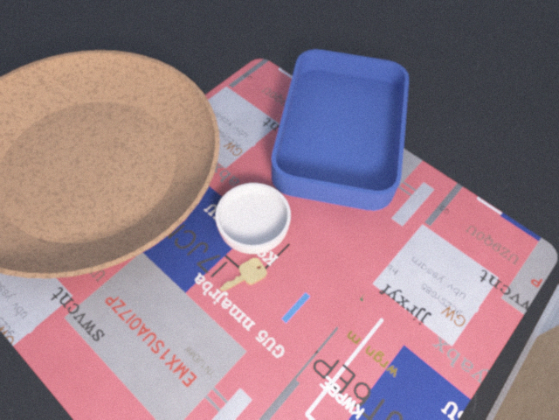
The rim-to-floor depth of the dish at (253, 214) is 1.3 centimetres.
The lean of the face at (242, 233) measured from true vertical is 90°.
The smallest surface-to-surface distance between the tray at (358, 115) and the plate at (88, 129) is 5.2 centimetres.
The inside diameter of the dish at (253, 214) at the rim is 6.5 centimetres.
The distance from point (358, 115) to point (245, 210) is 17.6 centimetres.
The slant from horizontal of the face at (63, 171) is 0°.
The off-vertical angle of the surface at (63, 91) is 62°.
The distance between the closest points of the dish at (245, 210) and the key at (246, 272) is 0.5 centimetres.
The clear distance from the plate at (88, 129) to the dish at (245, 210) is 1.8 centimetres.
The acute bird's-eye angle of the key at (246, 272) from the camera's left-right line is 32°.
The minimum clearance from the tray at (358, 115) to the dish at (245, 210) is 0.9 centimetres.
